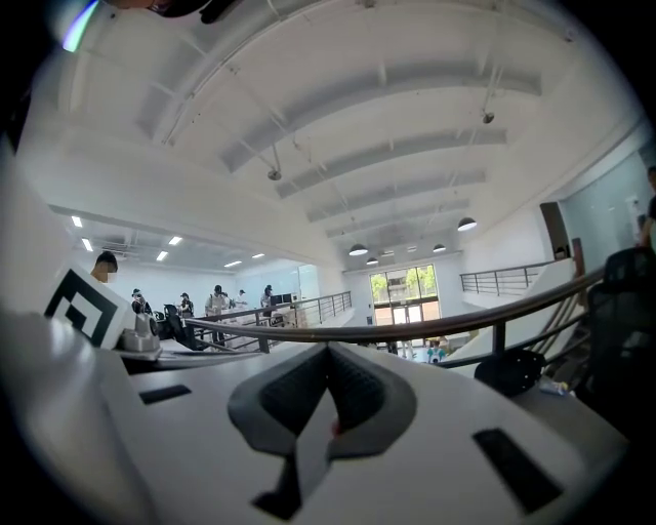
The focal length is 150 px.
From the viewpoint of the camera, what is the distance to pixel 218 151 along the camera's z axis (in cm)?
193.1

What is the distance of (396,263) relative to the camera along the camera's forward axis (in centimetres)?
617.8

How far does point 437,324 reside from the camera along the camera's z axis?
597 millimetres

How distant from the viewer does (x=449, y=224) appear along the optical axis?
5196 mm

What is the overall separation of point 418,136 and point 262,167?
319.1cm

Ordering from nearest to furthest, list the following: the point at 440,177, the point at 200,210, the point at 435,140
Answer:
the point at 200,210, the point at 435,140, the point at 440,177

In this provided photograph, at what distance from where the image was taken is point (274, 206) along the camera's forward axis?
353.8 centimetres

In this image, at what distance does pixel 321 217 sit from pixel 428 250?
14.869ft

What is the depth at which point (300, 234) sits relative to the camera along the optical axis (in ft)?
14.572

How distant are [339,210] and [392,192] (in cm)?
165.7

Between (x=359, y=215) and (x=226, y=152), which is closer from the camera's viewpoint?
(x=226, y=152)

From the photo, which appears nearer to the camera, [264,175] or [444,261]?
[264,175]

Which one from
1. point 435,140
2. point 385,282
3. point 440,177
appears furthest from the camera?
point 385,282

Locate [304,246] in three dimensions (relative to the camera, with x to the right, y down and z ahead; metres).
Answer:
(-0.739, -0.565, 4.544)

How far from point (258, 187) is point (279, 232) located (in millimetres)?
1143

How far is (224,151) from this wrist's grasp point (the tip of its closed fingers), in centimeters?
327.6

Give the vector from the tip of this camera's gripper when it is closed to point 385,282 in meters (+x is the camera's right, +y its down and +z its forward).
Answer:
(2.343, 0.652, 6.102)

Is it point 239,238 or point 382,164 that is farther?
point 382,164

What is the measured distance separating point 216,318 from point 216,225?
4.782 feet

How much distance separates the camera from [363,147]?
8.727 ft

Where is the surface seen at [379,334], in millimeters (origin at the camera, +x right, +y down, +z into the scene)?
(241, 334, 691)

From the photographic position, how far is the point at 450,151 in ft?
8.228

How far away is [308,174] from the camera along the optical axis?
126.28 inches

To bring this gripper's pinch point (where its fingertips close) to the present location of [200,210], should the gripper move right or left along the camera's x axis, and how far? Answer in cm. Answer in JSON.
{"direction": "left", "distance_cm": 195.7}

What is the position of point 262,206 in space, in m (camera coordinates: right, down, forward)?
(-1.501, -1.326, 3.194)

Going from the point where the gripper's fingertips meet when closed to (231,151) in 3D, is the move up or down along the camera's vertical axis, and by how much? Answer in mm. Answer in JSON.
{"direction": "up", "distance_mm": 2018}

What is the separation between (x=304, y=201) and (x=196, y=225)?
2.903 meters
